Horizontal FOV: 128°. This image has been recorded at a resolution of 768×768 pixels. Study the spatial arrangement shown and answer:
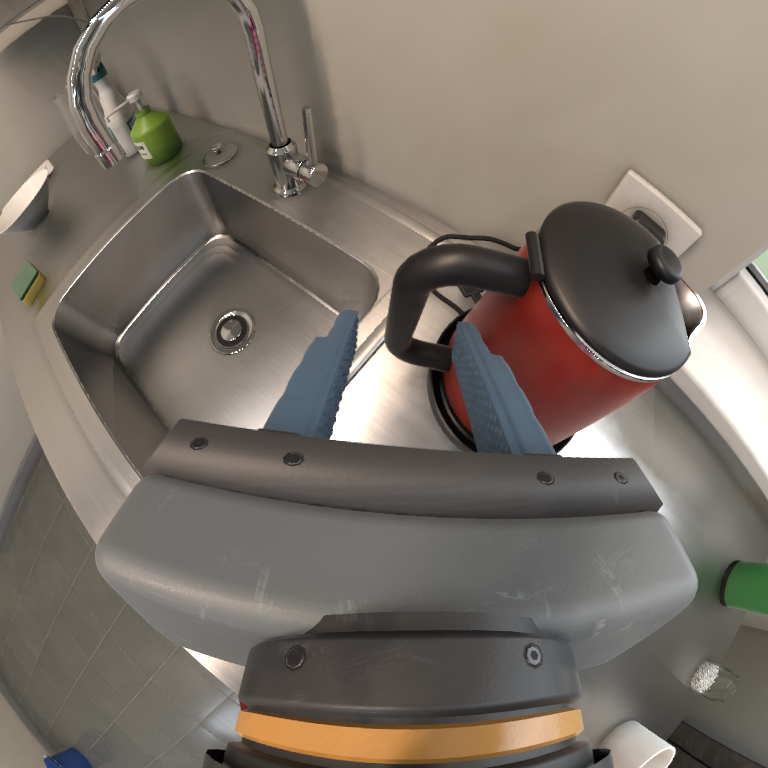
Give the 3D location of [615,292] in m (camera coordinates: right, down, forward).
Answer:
(0.117, -0.046, 0.143)

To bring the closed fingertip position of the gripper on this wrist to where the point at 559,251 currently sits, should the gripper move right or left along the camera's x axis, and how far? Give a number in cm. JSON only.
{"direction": "right", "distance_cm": 7.7}

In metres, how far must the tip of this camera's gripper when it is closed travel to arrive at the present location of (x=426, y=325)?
0.181

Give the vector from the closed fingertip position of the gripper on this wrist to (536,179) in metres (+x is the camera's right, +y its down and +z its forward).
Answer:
(0.137, -0.172, 0.071)

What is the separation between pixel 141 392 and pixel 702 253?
81.0 cm

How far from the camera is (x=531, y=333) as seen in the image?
17.6cm

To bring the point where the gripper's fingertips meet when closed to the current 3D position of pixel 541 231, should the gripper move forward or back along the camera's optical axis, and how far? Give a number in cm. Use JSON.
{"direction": "back", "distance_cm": 4.6}

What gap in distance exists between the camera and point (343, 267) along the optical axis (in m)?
0.442

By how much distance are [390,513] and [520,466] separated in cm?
3.4

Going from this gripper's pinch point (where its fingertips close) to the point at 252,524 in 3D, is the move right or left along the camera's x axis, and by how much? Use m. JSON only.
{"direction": "left", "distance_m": 0.037}

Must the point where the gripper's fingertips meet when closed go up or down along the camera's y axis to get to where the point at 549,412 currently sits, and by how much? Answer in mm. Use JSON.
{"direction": "down", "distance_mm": 49}

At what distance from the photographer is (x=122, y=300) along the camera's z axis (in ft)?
1.708

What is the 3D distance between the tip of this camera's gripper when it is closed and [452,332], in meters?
0.166

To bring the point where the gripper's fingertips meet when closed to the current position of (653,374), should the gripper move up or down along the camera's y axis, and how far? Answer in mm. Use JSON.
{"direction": "down", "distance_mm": 25}

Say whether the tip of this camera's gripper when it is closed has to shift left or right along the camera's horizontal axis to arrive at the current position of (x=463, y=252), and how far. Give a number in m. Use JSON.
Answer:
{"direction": "right", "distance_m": 0.027}

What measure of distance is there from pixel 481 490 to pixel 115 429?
0.470 meters

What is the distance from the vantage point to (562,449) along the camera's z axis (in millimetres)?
321

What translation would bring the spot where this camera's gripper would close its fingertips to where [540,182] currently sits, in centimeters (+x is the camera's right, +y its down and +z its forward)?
(14.1, -16.9, 7.0)

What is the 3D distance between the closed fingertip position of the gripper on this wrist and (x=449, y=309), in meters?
0.199

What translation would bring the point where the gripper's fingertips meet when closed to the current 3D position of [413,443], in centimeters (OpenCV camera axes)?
(1.6, 9.0, 13.8)
